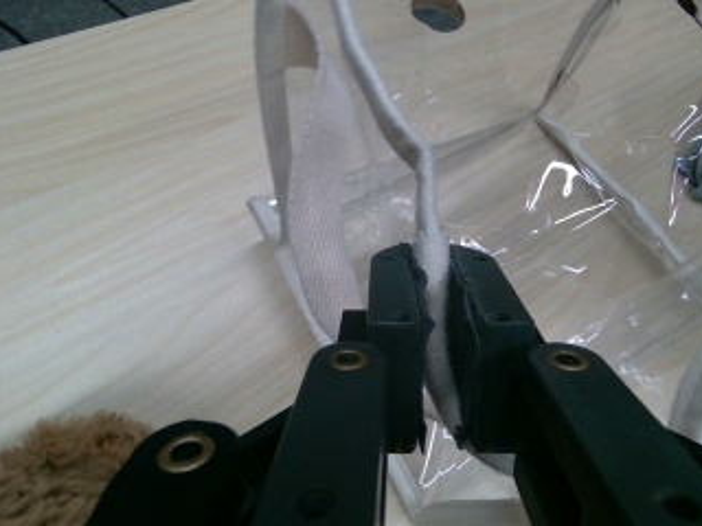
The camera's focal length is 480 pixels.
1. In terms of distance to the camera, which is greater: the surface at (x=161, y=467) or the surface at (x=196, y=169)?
The surface at (x=196, y=169).
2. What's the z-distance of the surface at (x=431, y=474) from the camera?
26.5 centimeters.
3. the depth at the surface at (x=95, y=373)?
26.9 centimeters.
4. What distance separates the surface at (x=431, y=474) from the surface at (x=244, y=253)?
17.3 centimeters.
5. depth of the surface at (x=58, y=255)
29.2 centimeters.
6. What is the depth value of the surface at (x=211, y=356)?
27.8 centimeters.
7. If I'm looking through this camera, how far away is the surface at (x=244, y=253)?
30.5 centimeters.
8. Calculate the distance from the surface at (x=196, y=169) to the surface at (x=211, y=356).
12.6 centimeters.
